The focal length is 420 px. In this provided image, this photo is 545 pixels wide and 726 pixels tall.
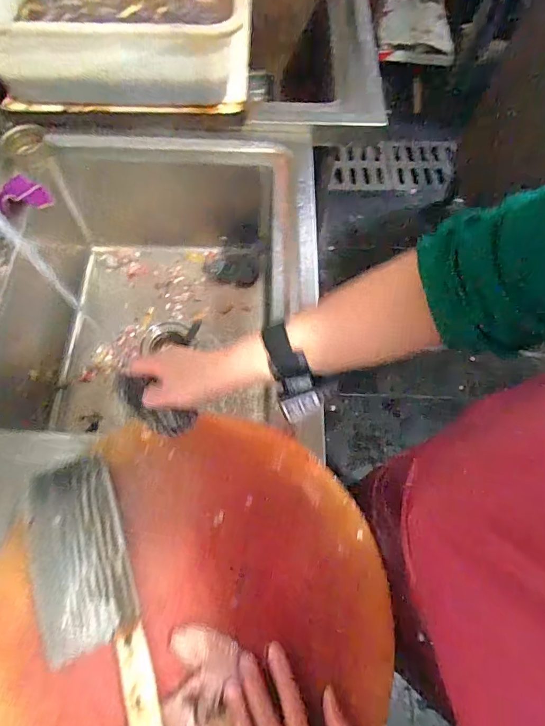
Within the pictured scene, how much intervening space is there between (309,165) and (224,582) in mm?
659

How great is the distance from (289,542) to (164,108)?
71.6 cm

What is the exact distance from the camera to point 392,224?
1.690 meters

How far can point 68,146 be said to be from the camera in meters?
0.745

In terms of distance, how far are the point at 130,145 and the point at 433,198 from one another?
139.3 centimetres

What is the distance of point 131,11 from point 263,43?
355 mm

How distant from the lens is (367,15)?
36.42 inches

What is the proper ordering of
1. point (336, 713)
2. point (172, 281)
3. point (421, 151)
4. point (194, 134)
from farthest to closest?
point (421, 151), point (172, 281), point (194, 134), point (336, 713)

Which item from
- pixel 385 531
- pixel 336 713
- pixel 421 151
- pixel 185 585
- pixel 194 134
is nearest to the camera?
pixel 336 713

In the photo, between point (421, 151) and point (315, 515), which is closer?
point (315, 515)

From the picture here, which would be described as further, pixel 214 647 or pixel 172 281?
pixel 172 281

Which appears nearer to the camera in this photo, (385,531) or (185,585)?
(185,585)

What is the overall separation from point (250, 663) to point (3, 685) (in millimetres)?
241

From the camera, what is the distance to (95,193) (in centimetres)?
82.7

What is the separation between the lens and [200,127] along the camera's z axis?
747 mm

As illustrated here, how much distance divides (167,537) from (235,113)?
68.8cm

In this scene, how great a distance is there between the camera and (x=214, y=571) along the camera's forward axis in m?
0.457

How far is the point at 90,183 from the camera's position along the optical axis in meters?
0.798

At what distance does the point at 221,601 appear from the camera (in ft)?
1.456

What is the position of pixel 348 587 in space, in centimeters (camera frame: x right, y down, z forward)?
(7.9, 23.5, 45.5)

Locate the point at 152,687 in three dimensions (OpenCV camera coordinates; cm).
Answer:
(-11.2, 30.3, 40.1)

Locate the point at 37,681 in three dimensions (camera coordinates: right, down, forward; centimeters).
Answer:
(-22.9, 31.0, 41.4)

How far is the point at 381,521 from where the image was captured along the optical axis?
0.659 m
